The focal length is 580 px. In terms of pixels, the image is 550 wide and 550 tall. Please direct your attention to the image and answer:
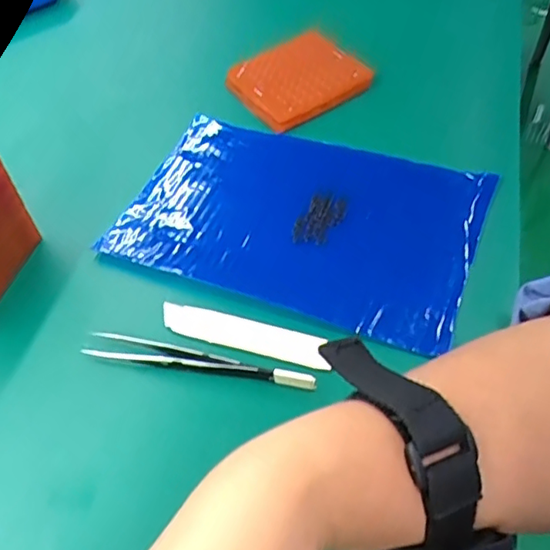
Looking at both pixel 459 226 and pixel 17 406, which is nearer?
pixel 17 406

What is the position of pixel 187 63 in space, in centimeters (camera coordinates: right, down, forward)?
(-9.7, -23.4, 64.1)

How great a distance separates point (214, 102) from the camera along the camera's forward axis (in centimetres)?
66.0

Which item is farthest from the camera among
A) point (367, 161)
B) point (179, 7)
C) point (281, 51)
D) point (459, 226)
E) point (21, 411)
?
point (179, 7)

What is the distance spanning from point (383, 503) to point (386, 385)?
0.043 m

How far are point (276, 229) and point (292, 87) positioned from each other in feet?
0.469

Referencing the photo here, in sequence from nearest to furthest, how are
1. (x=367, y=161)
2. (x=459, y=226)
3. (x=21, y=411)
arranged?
(x=21, y=411) < (x=459, y=226) < (x=367, y=161)

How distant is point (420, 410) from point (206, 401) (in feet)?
0.454

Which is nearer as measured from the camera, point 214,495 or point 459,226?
point 214,495

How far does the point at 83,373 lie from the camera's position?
1.032 ft

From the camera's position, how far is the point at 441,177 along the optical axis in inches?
15.14

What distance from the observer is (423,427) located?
193 millimetres

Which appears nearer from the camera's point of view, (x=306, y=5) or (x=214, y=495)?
(x=214, y=495)

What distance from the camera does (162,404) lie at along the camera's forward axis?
0.304m

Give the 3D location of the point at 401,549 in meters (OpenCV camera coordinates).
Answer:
(0.044, 0.095, 0.199)

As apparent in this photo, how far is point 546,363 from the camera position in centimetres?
23.3

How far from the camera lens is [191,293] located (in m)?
0.342

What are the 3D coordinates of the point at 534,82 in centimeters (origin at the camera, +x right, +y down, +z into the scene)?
(71.0, -52.6, 158.7)

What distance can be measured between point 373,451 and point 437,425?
2.6 centimetres

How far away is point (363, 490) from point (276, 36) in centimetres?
45.2

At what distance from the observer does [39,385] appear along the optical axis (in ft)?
1.031

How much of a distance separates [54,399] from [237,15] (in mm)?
404

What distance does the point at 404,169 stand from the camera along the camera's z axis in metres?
0.389
